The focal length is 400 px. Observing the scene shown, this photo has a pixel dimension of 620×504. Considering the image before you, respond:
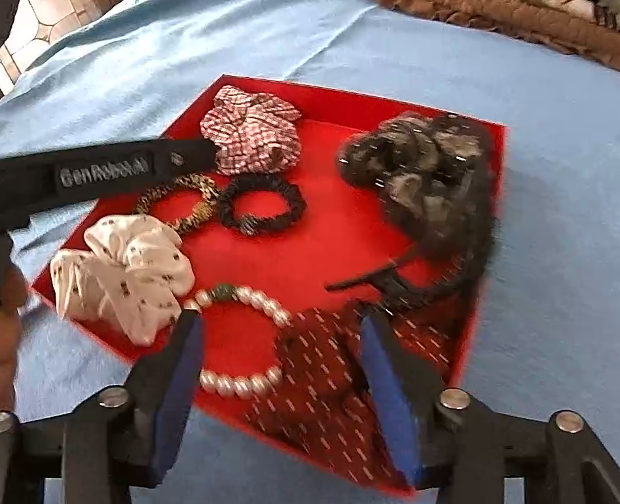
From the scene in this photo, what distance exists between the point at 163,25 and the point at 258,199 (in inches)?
16.28

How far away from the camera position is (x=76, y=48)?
50.0cm

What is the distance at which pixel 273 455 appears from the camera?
0.18 m

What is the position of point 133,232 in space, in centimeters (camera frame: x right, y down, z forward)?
(-10.6, -1.0, 22.6)

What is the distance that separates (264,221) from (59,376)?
163 mm

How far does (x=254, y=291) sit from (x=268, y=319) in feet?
0.06

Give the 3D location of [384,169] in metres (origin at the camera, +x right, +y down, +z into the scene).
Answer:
(0.044, -0.047, 0.228)

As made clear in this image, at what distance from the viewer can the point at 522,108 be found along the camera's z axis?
306mm

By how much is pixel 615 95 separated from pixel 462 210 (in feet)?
1.01

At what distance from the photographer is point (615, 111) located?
29.3cm

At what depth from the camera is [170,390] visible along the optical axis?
86 mm

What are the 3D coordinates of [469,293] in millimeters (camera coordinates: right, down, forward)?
(75, 20, 178)

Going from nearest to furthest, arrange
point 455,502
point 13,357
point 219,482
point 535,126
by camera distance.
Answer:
point 455,502 < point 13,357 < point 219,482 < point 535,126

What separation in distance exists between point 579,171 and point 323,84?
9.47 inches

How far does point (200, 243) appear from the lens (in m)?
0.25

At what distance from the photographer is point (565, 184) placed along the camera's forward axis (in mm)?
253

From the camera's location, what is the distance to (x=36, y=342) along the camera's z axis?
8.48 inches

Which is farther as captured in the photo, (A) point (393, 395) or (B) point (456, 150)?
(B) point (456, 150)

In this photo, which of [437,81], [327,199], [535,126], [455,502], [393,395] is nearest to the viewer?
[455,502]

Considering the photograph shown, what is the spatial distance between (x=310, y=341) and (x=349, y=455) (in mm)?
54

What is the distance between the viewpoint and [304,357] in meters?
0.17

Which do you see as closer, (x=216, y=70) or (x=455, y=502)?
(x=455, y=502)

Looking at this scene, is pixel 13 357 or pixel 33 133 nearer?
pixel 13 357
